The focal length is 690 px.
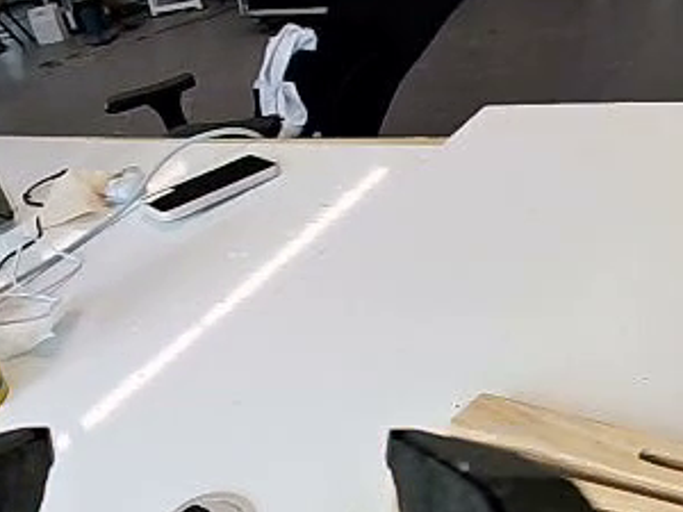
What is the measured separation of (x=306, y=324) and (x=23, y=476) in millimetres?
468

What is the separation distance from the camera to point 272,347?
527mm

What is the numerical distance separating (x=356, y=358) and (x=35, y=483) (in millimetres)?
418

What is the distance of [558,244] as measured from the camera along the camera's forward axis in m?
0.58

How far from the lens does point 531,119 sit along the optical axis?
79.7 cm

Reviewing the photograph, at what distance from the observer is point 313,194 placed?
0.76 metres

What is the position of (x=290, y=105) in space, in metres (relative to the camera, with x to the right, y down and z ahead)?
(-0.118, -0.317, 1.598)

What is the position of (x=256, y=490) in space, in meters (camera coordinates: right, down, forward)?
(-0.049, 0.140, 0.396)

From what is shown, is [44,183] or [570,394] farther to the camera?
[44,183]

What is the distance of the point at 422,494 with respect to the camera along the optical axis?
0.288 feet

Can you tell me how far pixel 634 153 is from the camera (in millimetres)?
684

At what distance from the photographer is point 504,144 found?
76.1cm

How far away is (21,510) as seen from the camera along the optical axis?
0.08 metres

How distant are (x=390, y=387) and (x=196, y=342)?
0.575 feet

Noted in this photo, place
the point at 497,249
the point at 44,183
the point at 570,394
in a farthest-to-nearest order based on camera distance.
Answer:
the point at 44,183 → the point at 497,249 → the point at 570,394

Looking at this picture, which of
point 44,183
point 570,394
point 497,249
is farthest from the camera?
point 44,183

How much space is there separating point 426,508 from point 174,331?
51.0cm

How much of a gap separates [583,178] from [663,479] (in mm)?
364

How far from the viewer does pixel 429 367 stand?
0.48m

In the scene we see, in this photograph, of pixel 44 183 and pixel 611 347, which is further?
pixel 44 183

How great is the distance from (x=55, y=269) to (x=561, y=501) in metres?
0.74

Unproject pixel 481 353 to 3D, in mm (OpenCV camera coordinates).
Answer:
(92, 66, 479)
